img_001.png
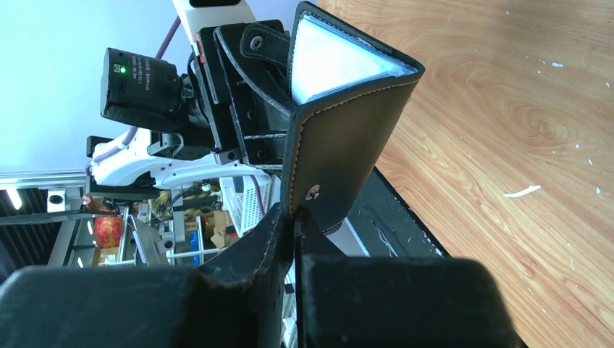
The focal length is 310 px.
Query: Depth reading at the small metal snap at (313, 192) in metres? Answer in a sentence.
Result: The estimated depth of the small metal snap at (313, 192) from the camera is 0.131 m.
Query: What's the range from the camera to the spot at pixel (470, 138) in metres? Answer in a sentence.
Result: The distance from the camera to the spot at pixel (470, 138) is 0.320 m.
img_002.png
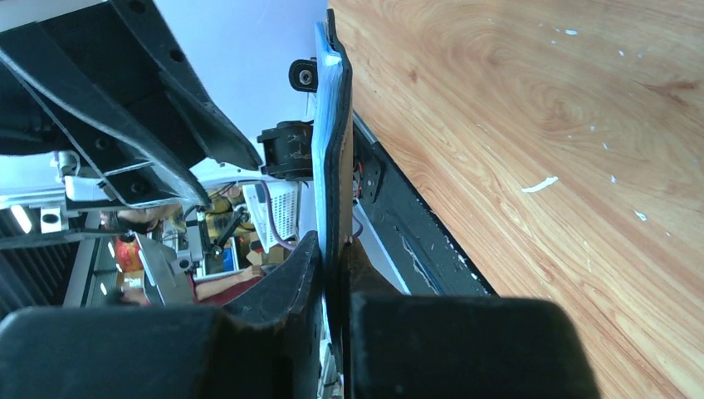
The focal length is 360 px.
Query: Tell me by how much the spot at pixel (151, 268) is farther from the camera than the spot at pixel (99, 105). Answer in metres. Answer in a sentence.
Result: The spot at pixel (151, 268) sits deeper in the scene than the spot at pixel (99, 105), by 0.586 m.
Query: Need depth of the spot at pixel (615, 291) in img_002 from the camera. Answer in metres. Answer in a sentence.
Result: Along the camera's viewing axis, the spot at pixel (615, 291) in img_002 is 0.225 m out.
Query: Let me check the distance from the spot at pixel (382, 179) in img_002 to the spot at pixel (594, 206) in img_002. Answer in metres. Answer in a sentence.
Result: From the spot at pixel (382, 179) in img_002 to the spot at pixel (594, 206) in img_002 it is 0.309 m.
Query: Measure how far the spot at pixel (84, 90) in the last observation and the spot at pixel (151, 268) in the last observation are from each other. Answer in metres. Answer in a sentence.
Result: The Euclidean distance from the spot at pixel (84, 90) in the last observation to the spot at pixel (151, 268) in the last observation measures 0.686 m.
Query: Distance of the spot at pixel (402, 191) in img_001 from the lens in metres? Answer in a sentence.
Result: The spot at pixel (402, 191) in img_001 is at a depth of 0.423 m.
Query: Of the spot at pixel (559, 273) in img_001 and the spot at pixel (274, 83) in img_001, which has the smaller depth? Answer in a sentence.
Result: The spot at pixel (559, 273) in img_001 and the spot at pixel (274, 83) in img_001 differ in depth, and the closer of them is the spot at pixel (274, 83) in img_001.
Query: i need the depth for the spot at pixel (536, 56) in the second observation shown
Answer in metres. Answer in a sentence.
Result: The spot at pixel (536, 56) in the second observation shown appears at a camera distance of 0.260 m.
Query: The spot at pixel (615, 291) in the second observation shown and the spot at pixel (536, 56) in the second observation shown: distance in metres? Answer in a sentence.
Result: A string stretched from the spot at pixel (615, 291) in the second observation shown to the spot at pixel (536, 56) in the second observation shown would measure 0.170 m.
